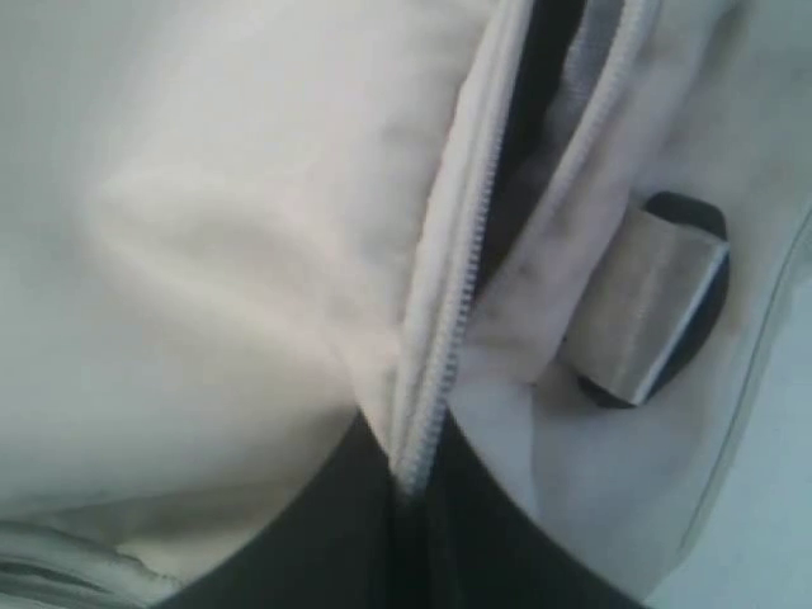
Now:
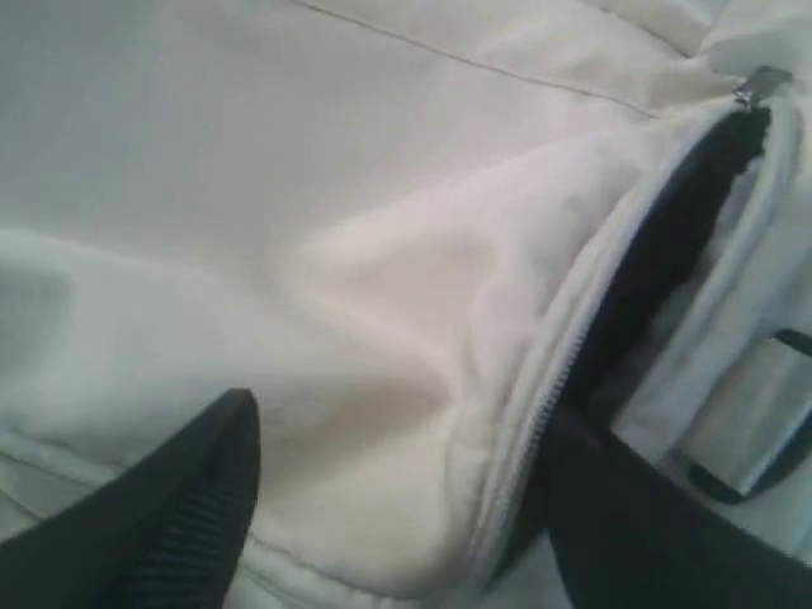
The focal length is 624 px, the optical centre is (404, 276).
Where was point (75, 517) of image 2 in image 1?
on the gripper
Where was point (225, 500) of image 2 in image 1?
on the gripper
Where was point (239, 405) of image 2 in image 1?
on the gripper
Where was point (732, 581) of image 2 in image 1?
on the gripper
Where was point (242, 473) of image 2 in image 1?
on the gripper
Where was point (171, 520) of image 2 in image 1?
on the gripper
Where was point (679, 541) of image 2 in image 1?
on the gripper
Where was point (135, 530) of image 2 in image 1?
on the gripper
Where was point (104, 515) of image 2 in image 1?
on the gripper
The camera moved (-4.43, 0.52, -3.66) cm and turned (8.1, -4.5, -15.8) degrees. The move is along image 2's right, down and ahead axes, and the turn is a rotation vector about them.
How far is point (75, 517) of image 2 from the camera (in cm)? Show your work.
In image 1: it moves with the camera, so can't triangulate
Estimated depth ≈ 7.4 cm
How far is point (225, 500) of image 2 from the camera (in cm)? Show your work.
In image 1: it moves with the camera, so can't triangulate
Estimated depth ≈ 9.9 cm
